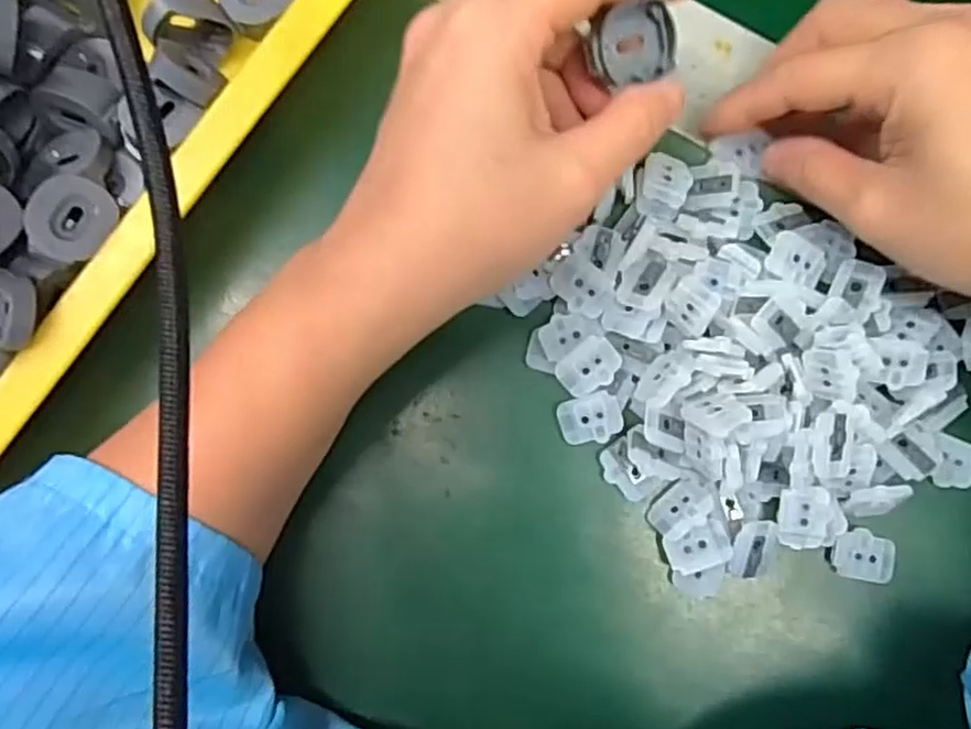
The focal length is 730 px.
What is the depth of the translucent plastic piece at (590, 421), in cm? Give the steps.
Edges: (556, 417), (623, 417)
Real size ≈ 2.4 cm
Apparent size = 623 - 556 = 67 px
Depth = focal length × real size / apparent size = 730 × 2.4 / 67 = 26.1 cm
